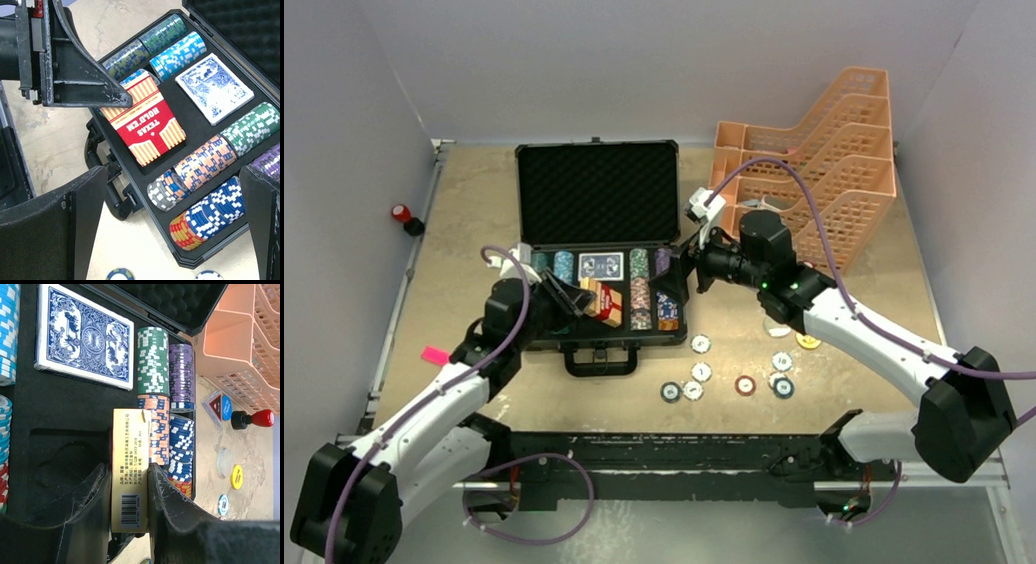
Prompt: What is the lateral distance, with direction, from the gripper tips to the card box at pixel (148, 125)? A rough figure will do. Spell it out.
Response: Left by one inch.

Prompt: distance from camera to the card box at pixel (148, 125)? A rough figure will do. Spell it out.
Response: Eleven inches.

